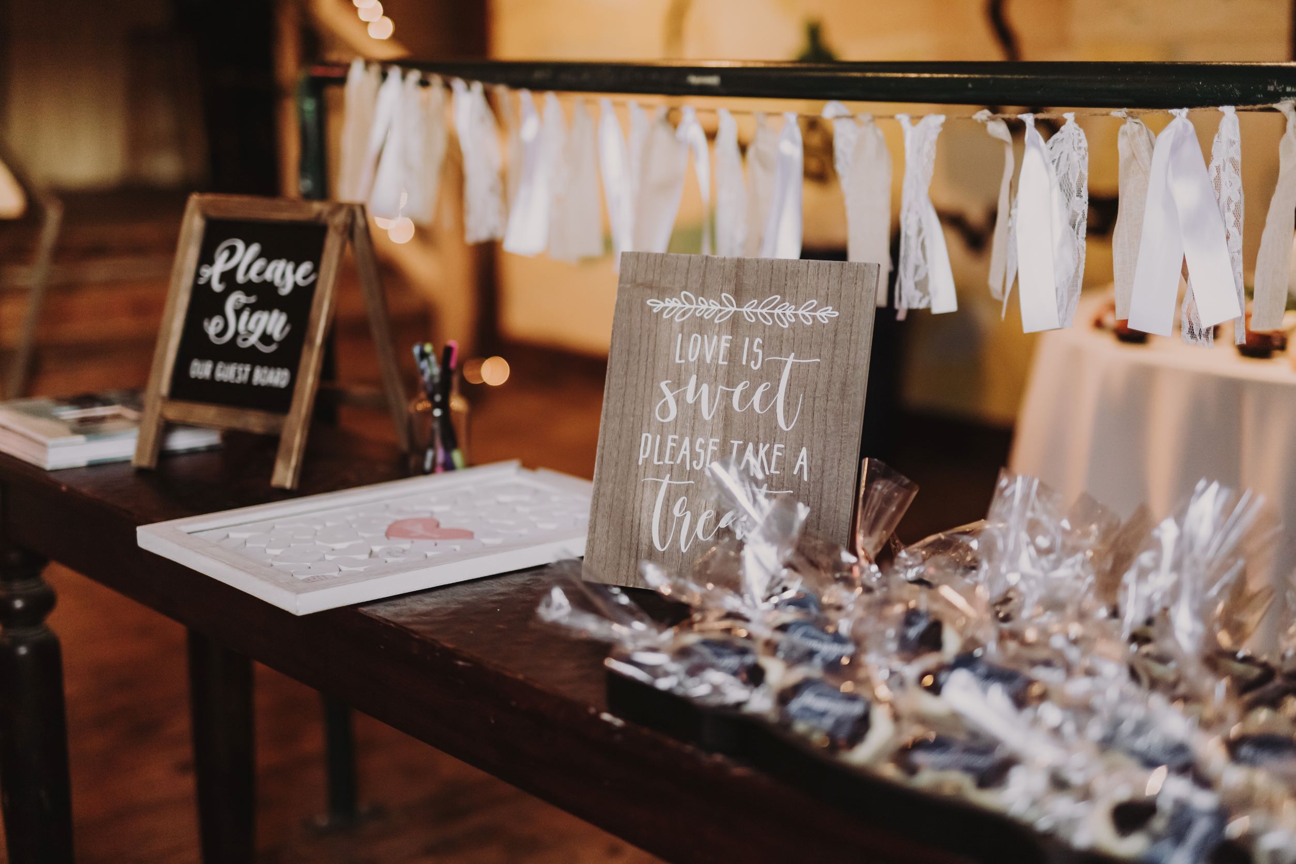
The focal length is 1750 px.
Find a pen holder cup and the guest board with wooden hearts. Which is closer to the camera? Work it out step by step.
Pen holder cup: pixel (432, 431), depth ≈ 198.1 cm
Guest board with wooden hearts: pixel (383, 537), depth ≈ 166.0 cm
Depths: 166.0 < 198.1
Closer: guest board with wooden hearts
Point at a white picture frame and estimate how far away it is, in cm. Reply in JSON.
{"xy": [385, 574], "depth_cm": 153.5}
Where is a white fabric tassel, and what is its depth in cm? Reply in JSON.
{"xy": [1231, 224], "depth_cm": 153.5}
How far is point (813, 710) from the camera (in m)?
1.218
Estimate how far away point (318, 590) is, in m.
1.502
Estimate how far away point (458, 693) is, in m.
1.421
